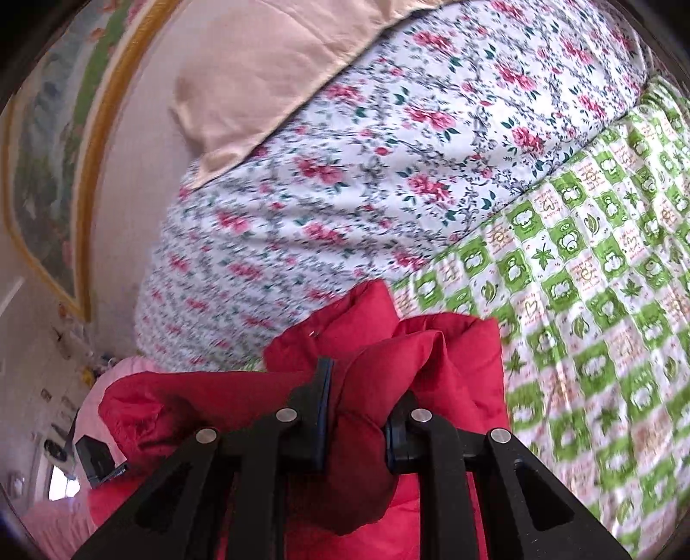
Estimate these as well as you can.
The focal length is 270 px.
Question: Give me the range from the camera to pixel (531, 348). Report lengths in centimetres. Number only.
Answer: 22.3

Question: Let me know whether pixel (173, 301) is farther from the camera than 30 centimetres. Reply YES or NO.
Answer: YES

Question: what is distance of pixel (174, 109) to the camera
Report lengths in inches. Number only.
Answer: 14.1

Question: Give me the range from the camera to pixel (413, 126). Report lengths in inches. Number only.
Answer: 9.9

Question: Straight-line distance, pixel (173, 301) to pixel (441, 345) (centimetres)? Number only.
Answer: 52.1

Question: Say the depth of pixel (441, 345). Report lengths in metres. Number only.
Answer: 0.118

